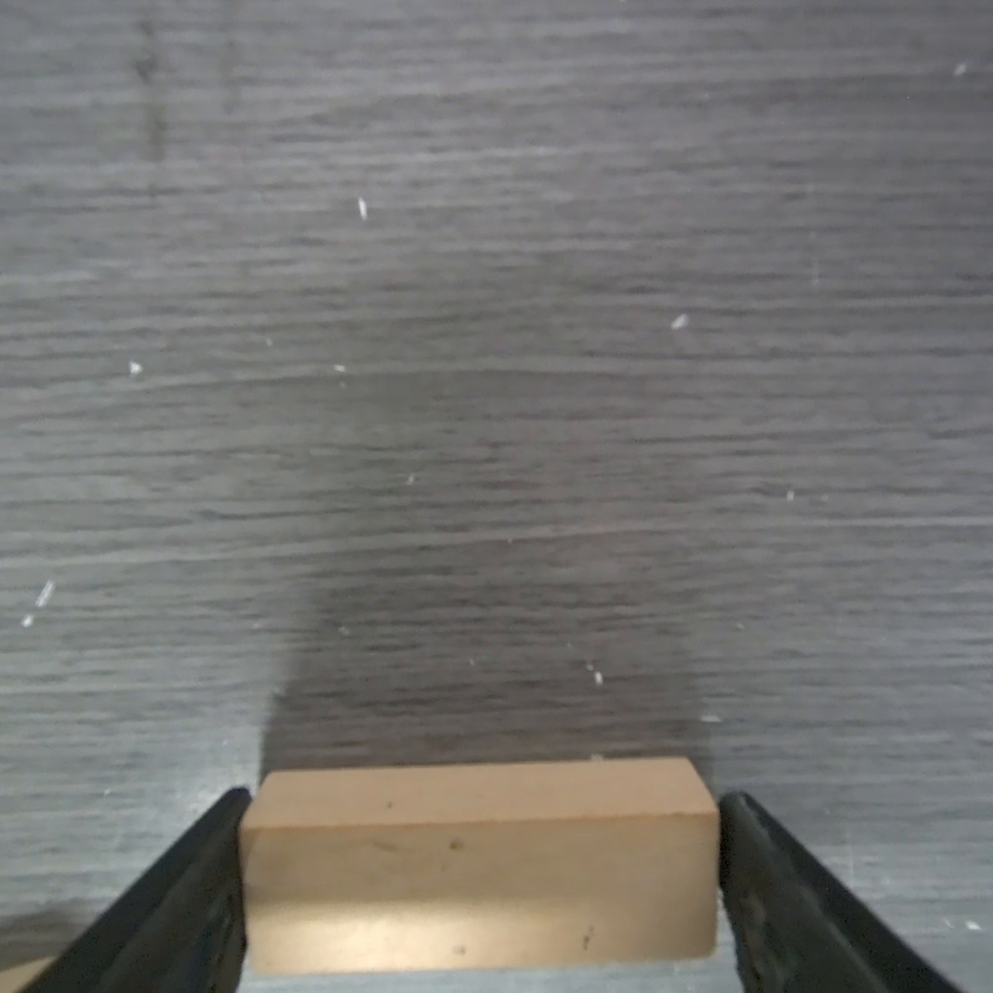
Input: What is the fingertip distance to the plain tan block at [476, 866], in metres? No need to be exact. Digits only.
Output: 0.01
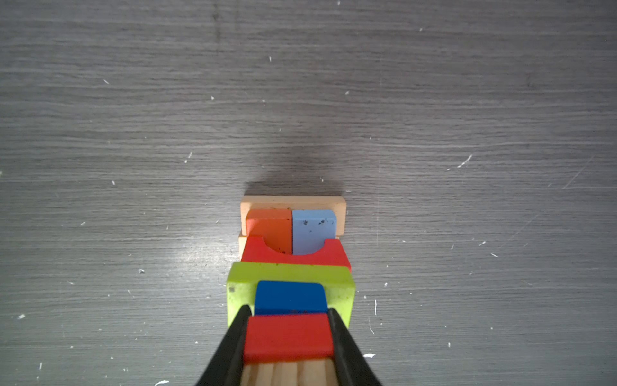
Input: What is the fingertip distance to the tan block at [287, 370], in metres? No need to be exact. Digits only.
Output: 0.03
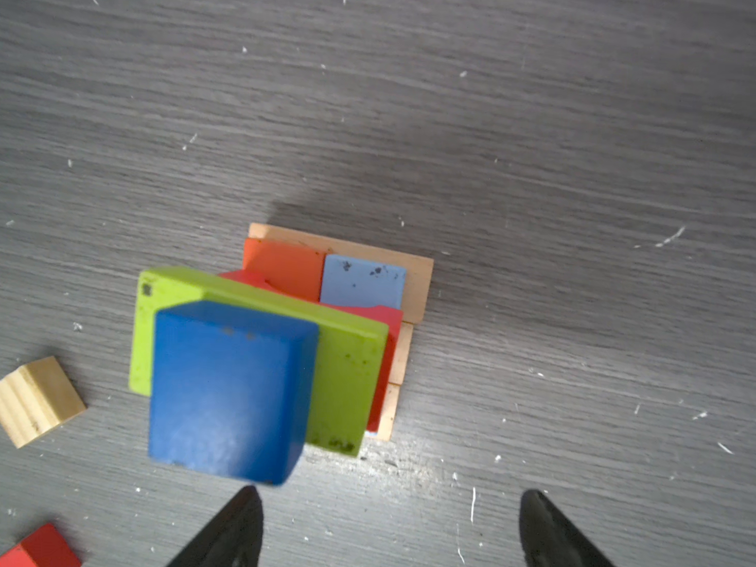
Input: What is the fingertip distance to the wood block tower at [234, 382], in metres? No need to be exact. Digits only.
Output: 0.05
